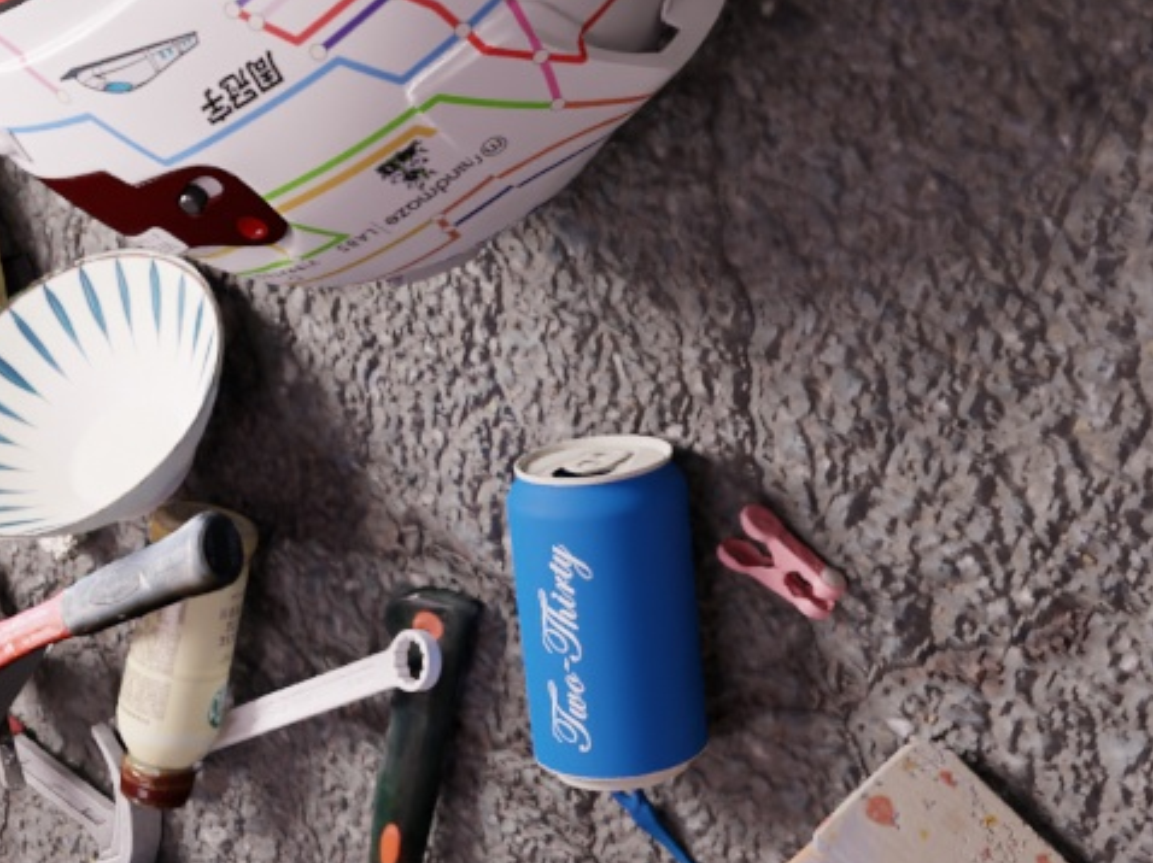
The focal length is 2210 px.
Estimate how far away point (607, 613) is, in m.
0.949
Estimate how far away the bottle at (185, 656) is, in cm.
117.9
